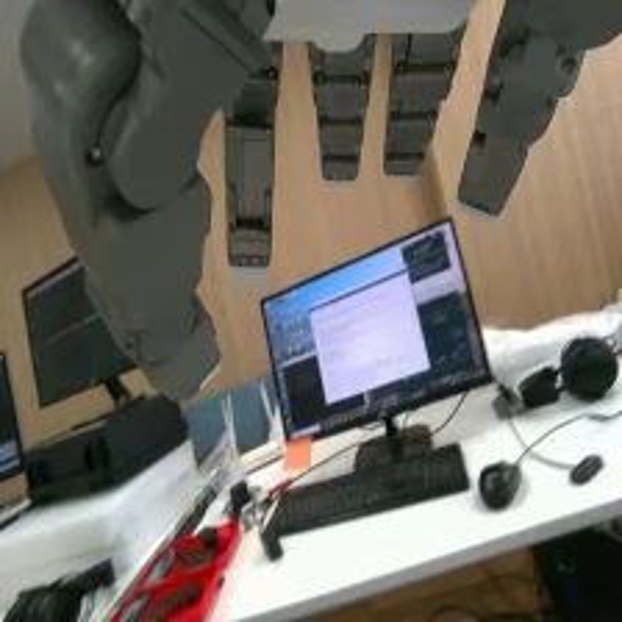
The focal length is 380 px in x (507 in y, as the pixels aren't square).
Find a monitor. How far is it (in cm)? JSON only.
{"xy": [392, 329], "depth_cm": 95.2}
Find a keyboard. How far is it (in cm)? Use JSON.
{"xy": [434, 473], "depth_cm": 76.8}
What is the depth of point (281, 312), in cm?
103.8
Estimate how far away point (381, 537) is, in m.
0.672
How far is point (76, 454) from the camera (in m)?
1.034
